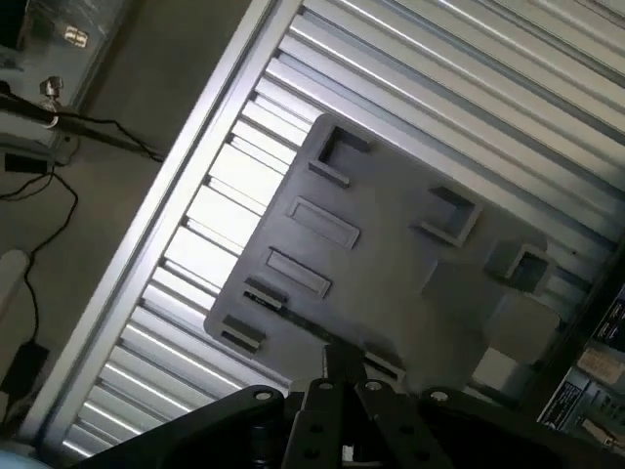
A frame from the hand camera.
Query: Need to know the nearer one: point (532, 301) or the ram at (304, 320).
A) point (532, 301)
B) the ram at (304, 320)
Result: A
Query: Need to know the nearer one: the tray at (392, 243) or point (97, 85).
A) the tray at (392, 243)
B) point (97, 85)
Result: A
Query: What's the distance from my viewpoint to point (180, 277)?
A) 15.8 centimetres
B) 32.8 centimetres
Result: B
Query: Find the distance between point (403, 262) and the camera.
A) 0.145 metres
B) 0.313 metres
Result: B
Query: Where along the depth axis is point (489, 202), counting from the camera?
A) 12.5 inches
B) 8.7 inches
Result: A
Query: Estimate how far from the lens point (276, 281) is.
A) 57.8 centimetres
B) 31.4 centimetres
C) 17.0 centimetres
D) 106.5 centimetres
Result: B
